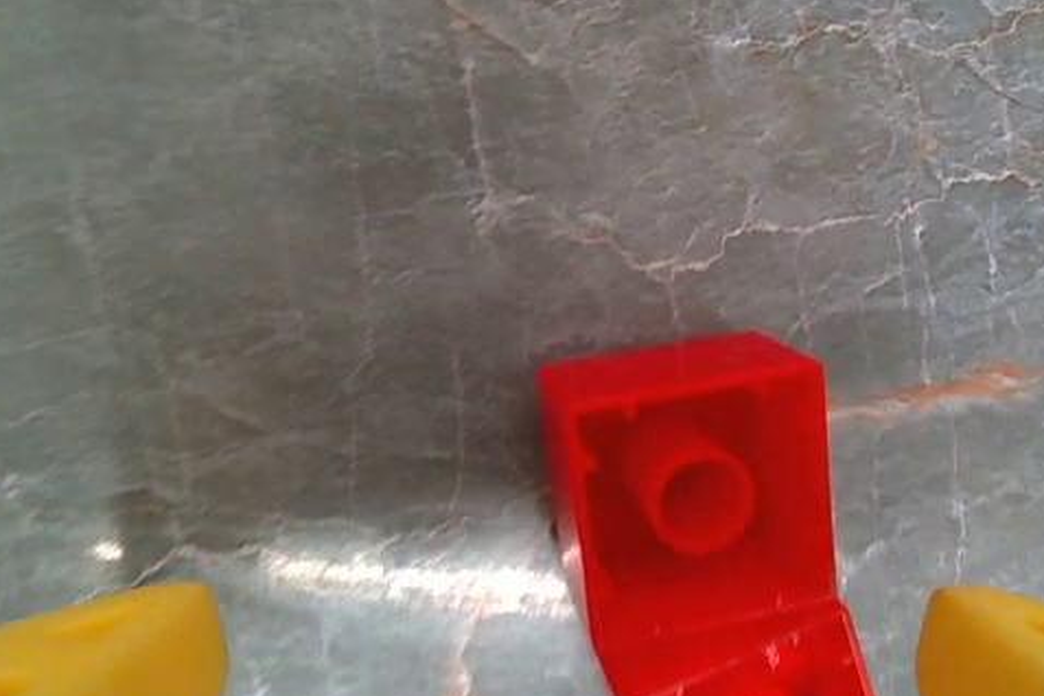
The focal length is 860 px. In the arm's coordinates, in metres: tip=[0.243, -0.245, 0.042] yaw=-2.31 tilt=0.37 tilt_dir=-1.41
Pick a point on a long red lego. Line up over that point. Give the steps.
Long red lego: pixel (688, 447)
Where the gripper would land: (521, 518)
Offset right in the image ≈ 0.017 m
Offset up in the image ≈ 0.017 m
Image right, in the arm's axes = (cos(yaw), sin(yaw)) = (cos(-2.31), sin(-2.31)) = (-0.674, -0.739)
Image up, in the arm's axes = (-sin(yaw), cos(yaw)) = (0.739, -0.674)
Move = offset right × image right + offset up × image up = 0.017 × (-0.674, -0.739) + 0.017 × (0.739, -0.674) = (0.001, -0.024) m
Goal = tip + move = (0.243, -0.245) + (0.001, -0.024) = (0.244, -0.269) m
Length of the move = √(0.001² + (-0.024)²) = 0.024 m
Lined up to begin with (within 0.02 m)? 0.024 ≥ 0.02, so no
